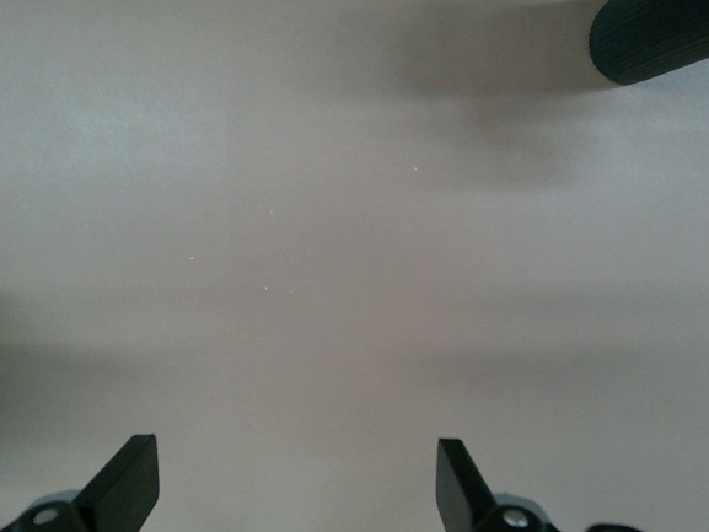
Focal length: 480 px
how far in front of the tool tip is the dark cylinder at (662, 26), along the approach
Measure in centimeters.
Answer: 25.1 cm
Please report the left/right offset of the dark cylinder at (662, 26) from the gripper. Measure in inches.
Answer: right by 11.2 in
